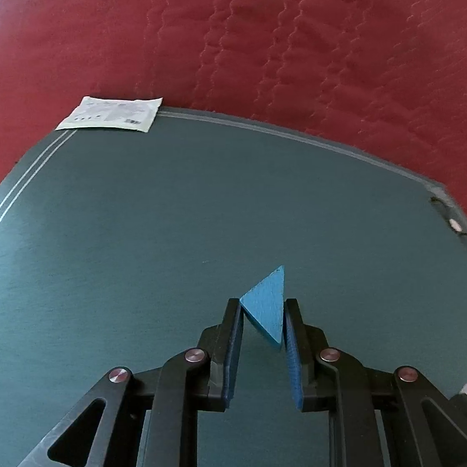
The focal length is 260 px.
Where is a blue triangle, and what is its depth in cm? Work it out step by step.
Position in the image: (262, 302)
Endpoints: (242, 305), (282, 306)
Apparent size = √((282 - 242)² + (306 - 305)²) = 40 px
Real size ≈ 1.7 cm
Distance = focal length × real size / apparent size = 260 × 1.7 / 40 = 11.1 cm
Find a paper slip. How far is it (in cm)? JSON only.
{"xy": [93, 112], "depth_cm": 27.6}
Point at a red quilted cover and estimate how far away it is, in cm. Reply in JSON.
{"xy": [435, 60], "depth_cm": 30.4}
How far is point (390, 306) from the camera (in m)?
0.20
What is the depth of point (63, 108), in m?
0.30
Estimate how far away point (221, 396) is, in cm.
6.6
